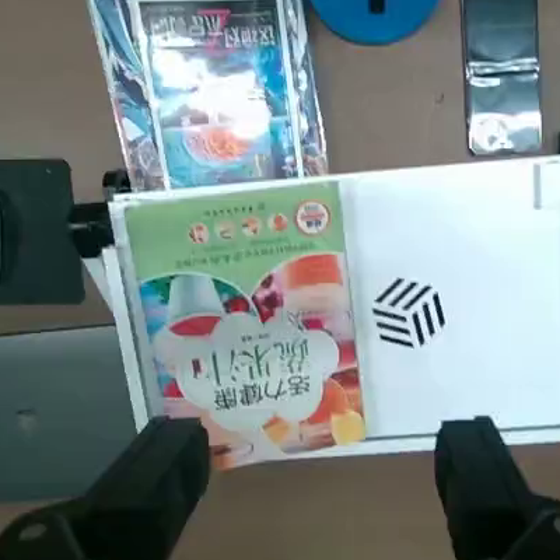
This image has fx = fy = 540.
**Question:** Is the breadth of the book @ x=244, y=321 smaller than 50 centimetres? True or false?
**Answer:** true

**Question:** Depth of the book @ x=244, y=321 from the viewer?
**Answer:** 47.7 centimetres

